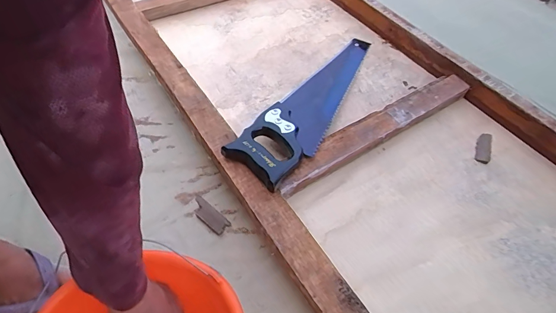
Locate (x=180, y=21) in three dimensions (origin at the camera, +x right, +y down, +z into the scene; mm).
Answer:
(-255, -353, 914)

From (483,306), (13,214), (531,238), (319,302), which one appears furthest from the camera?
(13,214)

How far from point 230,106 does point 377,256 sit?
41.7cm

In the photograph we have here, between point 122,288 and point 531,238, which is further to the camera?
point 531,238

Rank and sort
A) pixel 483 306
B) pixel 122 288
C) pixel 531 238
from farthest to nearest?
pixel 531 238
pixel 483 306
pixel 122 288

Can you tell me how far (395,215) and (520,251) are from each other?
0.207 metres

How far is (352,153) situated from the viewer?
63.8 cm

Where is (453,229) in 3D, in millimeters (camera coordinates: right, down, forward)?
(301, 125, 598)

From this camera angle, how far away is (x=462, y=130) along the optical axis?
2.382ft

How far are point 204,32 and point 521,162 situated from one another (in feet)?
2.545

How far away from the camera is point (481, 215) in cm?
62.0

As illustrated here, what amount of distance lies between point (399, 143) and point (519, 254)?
0.893ft

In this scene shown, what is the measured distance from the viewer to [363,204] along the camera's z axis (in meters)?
0.611

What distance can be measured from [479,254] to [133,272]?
530 mm

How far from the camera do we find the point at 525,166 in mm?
681

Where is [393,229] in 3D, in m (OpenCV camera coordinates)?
(0.196, 0.123, 0.592)

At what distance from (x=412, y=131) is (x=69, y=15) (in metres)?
0.660

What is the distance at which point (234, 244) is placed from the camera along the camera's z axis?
618 mm

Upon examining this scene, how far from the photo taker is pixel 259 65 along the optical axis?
827 millimetres

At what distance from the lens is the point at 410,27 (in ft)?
2.801

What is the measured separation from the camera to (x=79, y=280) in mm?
373

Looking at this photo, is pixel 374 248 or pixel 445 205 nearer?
pixel 374 248

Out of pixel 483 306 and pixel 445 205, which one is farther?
pixel 445 205
